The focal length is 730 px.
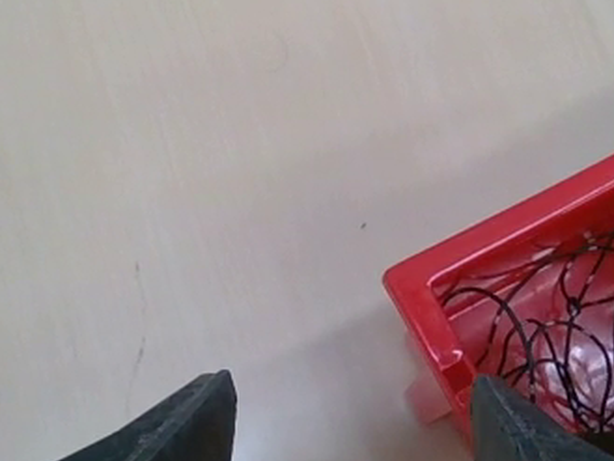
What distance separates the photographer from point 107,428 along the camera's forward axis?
264 mm

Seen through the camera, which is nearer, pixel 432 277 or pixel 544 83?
pixel 432 277

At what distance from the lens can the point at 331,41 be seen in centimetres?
31.1

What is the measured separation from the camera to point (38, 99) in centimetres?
30.8

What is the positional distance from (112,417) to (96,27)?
0.16 m

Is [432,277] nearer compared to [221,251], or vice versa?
[432,277]

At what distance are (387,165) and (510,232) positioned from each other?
0.10 metres

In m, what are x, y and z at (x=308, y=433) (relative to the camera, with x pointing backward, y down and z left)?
(-0.259, 0.074, -0.001)

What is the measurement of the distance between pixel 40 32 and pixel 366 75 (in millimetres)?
134

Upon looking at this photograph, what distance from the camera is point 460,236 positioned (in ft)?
0.66

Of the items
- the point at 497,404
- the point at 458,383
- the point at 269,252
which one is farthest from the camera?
the point at 269,252

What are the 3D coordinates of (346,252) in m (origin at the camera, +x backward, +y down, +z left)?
(-0.281, 0.009, -0.015)

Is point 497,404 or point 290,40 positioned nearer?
point 497,404

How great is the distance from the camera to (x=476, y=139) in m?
0.29

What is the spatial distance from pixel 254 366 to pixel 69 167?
10.8 cm

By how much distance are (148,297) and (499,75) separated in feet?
0.55

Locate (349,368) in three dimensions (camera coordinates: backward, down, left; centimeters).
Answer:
(-26.6, 5.1, -1.6)

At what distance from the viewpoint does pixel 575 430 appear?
0.824ft

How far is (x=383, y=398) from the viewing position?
26.2 cm

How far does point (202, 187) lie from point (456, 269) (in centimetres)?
12.7

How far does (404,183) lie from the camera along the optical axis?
0.947ft

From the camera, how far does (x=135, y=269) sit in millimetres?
283

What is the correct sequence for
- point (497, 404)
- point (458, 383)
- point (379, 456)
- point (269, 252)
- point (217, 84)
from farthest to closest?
point (217, 84) → point (269, 252) → point (379, 456) → point (458, 383) → point (497, 404)
